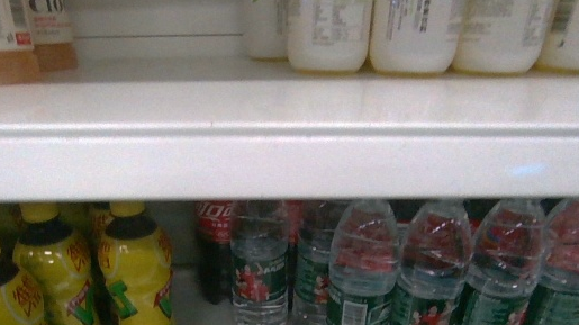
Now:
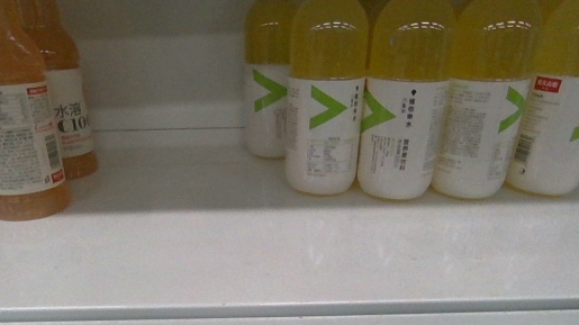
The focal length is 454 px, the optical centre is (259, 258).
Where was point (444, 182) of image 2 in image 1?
[471, 55]
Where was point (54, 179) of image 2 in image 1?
[19, 40]
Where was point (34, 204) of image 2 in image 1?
out of view
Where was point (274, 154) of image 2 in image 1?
[275, 54]
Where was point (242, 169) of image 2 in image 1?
[239, 65]
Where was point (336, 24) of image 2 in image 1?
out of view
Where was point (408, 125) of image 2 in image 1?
out of view
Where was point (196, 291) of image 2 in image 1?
[179, 119]
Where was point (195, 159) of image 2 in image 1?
[186, 60]
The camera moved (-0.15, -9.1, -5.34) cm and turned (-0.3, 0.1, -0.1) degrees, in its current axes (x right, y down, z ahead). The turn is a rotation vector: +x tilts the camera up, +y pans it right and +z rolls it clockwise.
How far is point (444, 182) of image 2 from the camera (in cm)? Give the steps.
Same point in image 1: (471, 55)
Lens distortion: small
Without the rotation = (471, 55) rotated by (0.3, -0.1, 0.1) degrees = (471, 53)
Shift in y = 53 - 182 = -129 px
Pixels from centre = 53 - 258 = -205 px
Depth = (focal length * move down - pixels from centre * move ahead) / shift = (454 * (-9.1) - (-205) * (-5.34)) / (-129) = (-4131.4 - 1094.7) / (-129) = -5226.1 / (-129) = 40.5 cm
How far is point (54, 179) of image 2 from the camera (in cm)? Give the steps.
Same point in image 1: (19, 40)
Lens distortion: small
Without the rotation = (19, 40) rotated by (0.3, -0.1, 0.1) degrees = (18, 36)
Shift in y = 36 - 179 = -143 px
Pixels from centre = 36 - 258 = -222 px
Depth = (focal length * move down - pixels from centre * move ahead) / shift = (454 * (-9.1) - (-222) * (-5.34)) / (-143) = (-4131.4 - 1185.48) / (-143) = -5316.88 / (-143) = 37.2 cm
